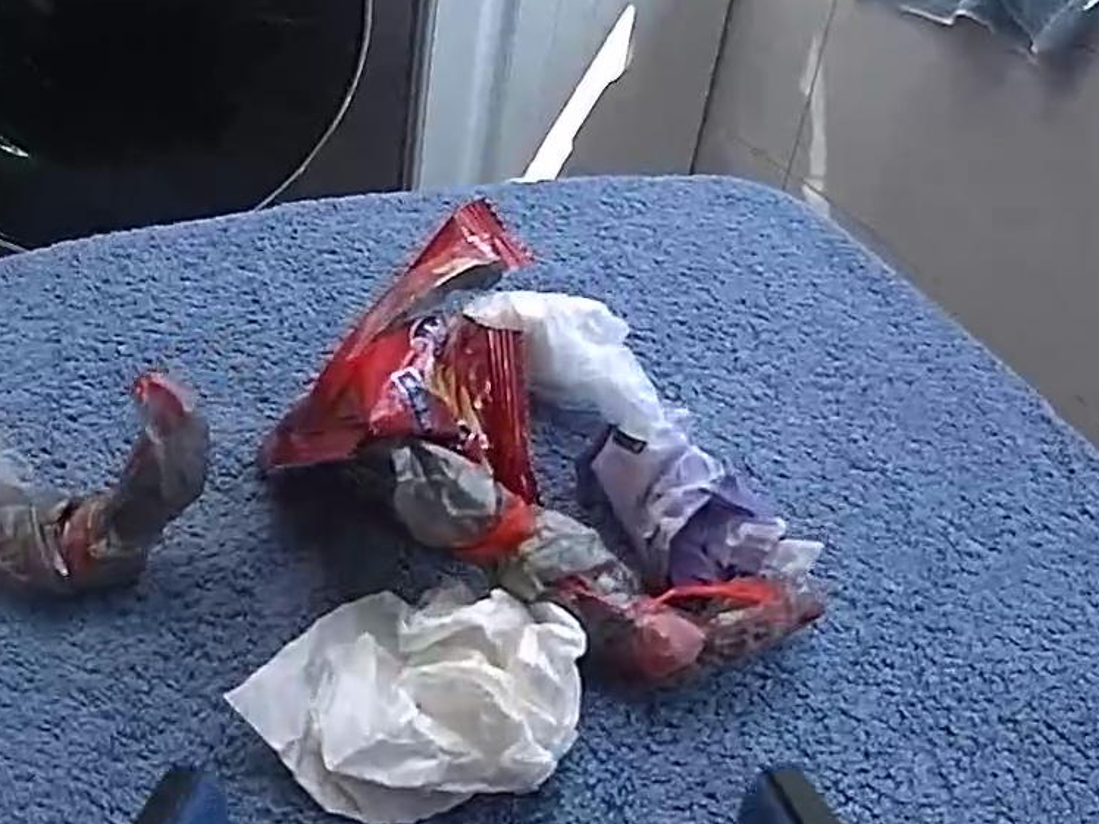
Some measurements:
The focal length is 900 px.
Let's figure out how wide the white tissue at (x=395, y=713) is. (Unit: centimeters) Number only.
6.9
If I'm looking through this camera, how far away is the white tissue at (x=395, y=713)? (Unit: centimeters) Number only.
18.2
